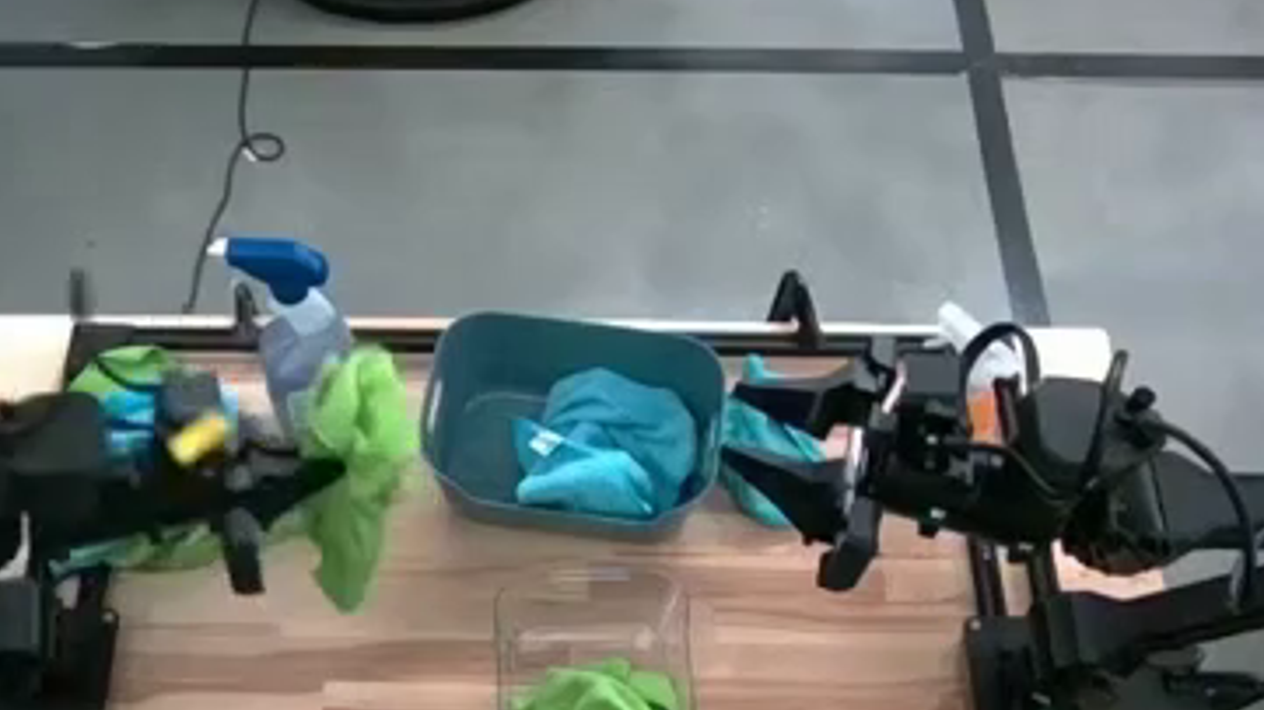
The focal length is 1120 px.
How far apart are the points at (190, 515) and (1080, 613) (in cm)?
69.3
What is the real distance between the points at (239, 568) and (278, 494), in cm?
9.0
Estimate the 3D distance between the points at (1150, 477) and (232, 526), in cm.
57.1
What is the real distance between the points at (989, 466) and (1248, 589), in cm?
30.5
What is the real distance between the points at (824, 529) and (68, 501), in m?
0.466
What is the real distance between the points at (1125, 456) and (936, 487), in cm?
10.6
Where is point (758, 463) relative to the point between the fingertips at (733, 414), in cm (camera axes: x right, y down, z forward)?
1.0, 3.2, -2.6
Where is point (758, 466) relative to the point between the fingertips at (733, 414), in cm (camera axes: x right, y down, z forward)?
1.0, 3.4, -2.4
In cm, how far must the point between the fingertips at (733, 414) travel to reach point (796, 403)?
4.8
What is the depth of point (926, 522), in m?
0.698
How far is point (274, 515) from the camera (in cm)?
79.1
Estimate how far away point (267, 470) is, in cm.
76.6
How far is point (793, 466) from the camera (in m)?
0.671
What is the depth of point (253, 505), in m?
0.760
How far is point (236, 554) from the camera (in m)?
0.707
